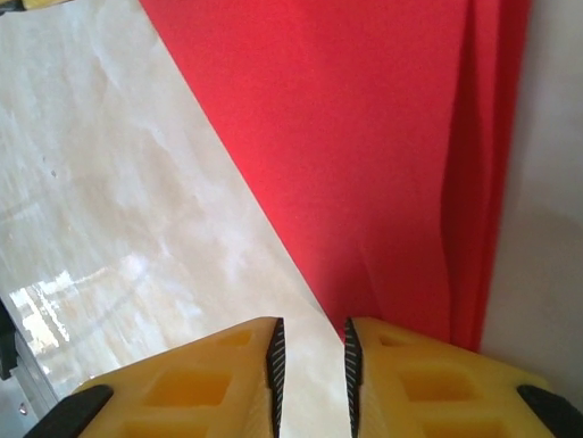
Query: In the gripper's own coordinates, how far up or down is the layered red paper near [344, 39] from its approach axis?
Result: Up by 59 mm
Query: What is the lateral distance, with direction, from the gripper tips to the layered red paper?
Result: Right by 5 mm
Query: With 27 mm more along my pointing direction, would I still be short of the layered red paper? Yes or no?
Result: No
